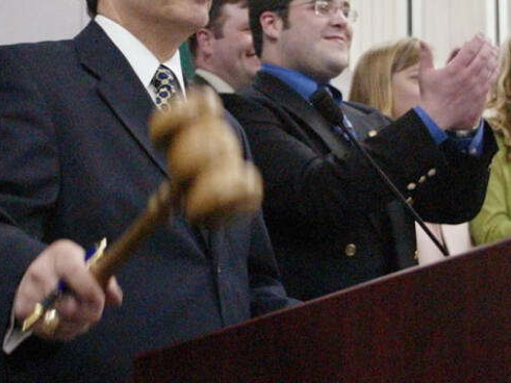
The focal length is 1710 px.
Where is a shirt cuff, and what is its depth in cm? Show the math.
Position in the image: (456, 139)
Edge pixels: (413, 109), (482, 148)
Apparent size = √((482 - 413)² + (148 - 109)²) = 79 px
Actual size ≈ 11.5 cm
Distance from the camera = focal length · actual size / apparent size = 1710 · 11.5 / 79 = 248.9 cm
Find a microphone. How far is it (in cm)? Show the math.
Position in the image: (341, 129)
Edge pixels: (315, 92), (446, 254)
Apparent size = √((446 - 315)² + (254 - 92)²) = 208 px
Actual size ≈ 35.8 cm
Distance from the camera = focal length · actual size / apparent size = 1710 · 35.8 / 208 = 294.3 cm
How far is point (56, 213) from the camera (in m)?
2.159
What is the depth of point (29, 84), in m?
2.176
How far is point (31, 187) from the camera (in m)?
2.101
